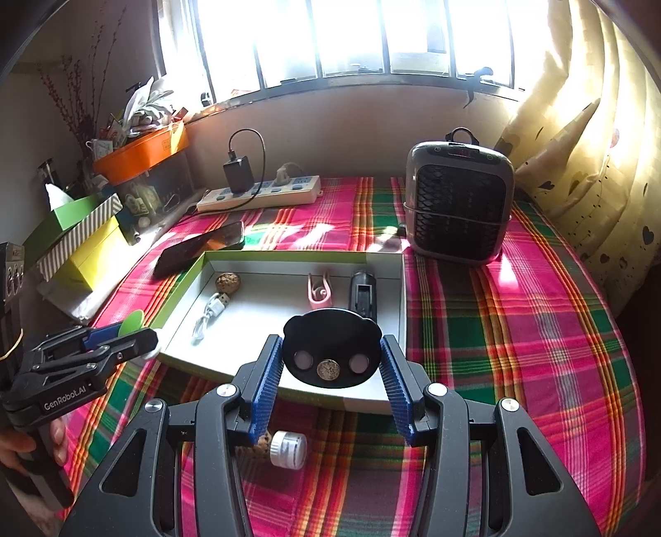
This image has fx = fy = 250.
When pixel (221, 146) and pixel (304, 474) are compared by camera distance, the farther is pixel (221, 146).
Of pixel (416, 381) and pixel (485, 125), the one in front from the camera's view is pixel (416, 381).
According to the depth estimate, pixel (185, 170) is 0.561 metres from the camera.
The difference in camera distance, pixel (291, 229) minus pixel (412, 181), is 0.136 metres.
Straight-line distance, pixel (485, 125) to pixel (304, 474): 0.609 metres.
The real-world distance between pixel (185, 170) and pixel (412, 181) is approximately 0.600 metres.
